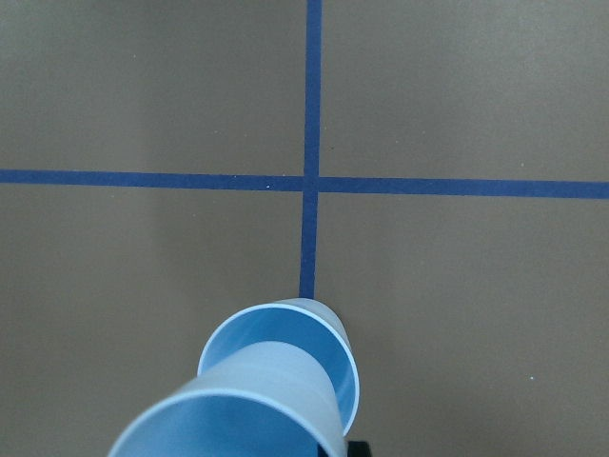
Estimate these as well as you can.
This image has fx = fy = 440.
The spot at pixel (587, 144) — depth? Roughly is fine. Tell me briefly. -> 26 centimetres or so.
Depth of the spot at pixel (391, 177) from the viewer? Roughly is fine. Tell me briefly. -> 28 centimetres from the camera.
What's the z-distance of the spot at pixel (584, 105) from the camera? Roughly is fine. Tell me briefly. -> It's roughly 26 centimetres from the lens.
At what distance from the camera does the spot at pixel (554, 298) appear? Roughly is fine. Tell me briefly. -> Estimated at 26 centimetres.
